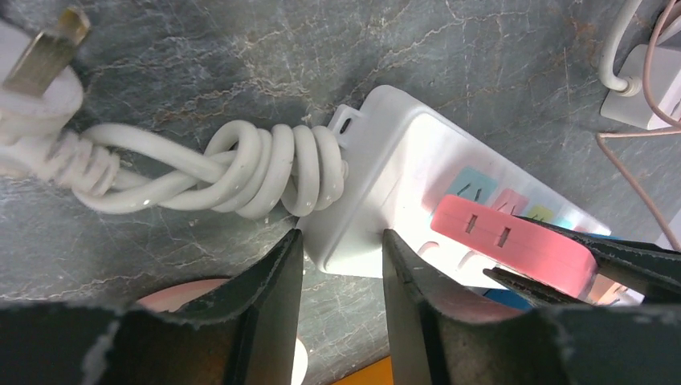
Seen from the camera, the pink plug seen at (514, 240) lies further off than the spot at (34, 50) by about 35 millimetres.
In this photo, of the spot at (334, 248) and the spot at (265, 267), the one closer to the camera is the spot at (265, 267).
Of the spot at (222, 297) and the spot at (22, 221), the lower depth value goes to the spot at (222, 297).
